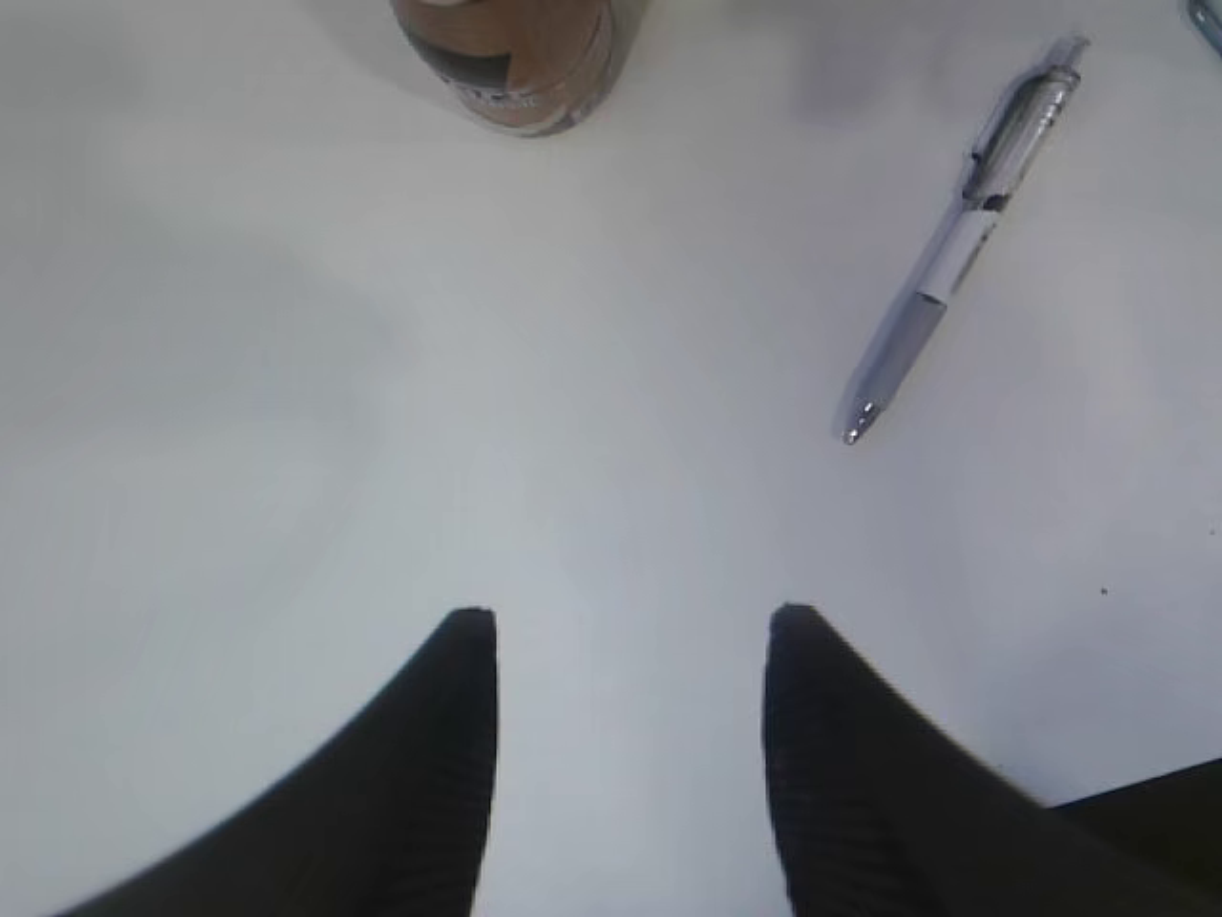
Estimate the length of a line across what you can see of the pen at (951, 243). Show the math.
Physical span ≈ 14.4 cm
Edges: (848, 422), (1072, 37)
Span in the image = √((1072 − 848)² + (422 − 37)²) = 445 px
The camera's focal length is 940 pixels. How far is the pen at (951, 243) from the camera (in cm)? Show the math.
Distance from the camera = focal length × physical span ÷ span in the image = 940 × 14.4 ÷ 445 = 30.4 cm
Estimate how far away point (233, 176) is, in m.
0.34
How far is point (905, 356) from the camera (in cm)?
31.7
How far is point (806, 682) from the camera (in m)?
0.10
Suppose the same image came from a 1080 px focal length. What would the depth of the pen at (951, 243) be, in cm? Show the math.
Distance from the camera = focal length × physical span ÷ span in the image = 1080 × 14.4 ÷ 445 = 34.9 cm
